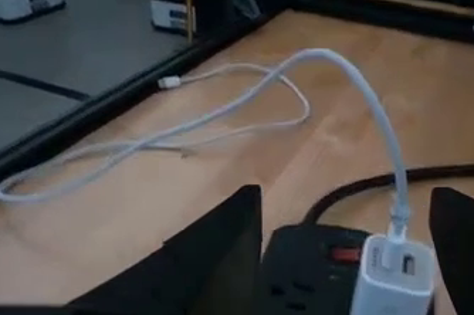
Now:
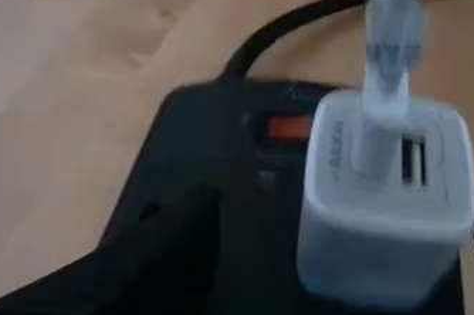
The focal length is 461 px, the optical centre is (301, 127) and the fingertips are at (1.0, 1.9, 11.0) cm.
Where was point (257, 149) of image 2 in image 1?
[328, 263]
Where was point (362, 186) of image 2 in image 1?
[386, 273]
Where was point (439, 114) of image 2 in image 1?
[421, 247]
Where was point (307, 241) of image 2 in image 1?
[361, 303]
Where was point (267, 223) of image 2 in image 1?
[336, 303]
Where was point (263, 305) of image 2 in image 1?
out of view
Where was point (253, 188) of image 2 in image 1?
[326, 283]
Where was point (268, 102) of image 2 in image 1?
[334, 239]
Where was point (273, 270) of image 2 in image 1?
out of view
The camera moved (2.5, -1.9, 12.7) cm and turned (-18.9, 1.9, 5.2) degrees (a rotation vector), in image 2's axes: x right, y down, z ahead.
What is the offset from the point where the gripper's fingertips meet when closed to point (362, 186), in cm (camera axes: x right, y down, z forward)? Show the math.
In image 1: (386, 273)
Lens distortion: small
With the camera's turn undone = (386, 273) rotated by (18.9, -1.9, -5.2) degrees = (372, 109)
Parallax in y = 109 − 186 = -77 px
Pixels from centre = 109 − 127 = -18 px
Depth = (focal length × move down − pixels from centre × move ahead) / parallax = (461 × (-1.9) − (-18) × 12.7) / (-77) = (-875.9 − (-228.6)) / (-77) = -647.3 / (-77) = 8.4 cm
Right of the camera = (x − centre x) × depth / focal length = (362 − 301) × 8.4 / 461 = 1.1 cm
Down from the camera = (y − centre y) × depth / focal length = (186 − 127) × 8.4 / 461 = 1.1 cm
Offset = (right, down, depth) − fingertips = (1.1, 1.1, 8.4) − (1.0, 1.9, 11.0) = (0.1, -0.8, -2.6) cm
Between the fingers? maybe
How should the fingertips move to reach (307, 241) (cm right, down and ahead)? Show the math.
In image 1: (361, 303)
Lens distortion: small
With the camera's turn undone = (361, 303) rotated by (18.9, -1.9, -5.2) degrees = (350, 138)
Parallax in y = 138 − 241 = -103 px
Pixels from centre = 138 − 127 = 11 px
Depth = (focal length × move down − pixels from centre × move ahead) / parallax = (461 × (-1.9) − 11 × 12.7) / (-103) = (-875.9 − 139.7) / (-103) = -1015.6 / (-103) = 9.9 cm
Right of the camera = (x − centre x) × depth / focal length = (307 − 301) × 9.9 / 461 = 0.1 cm
Down from the camera = (y − centre y) × depth / focal length = (241 − 127) × 9.9 / 461 = 2.4 cm
Offset = (right, down, depth) − fingertips = (0.1, 2.4, 9.9) − (1.0, 1.9, 11.0) = (-0.9, 0.5, -1.1) cm
Between the fingers? yes
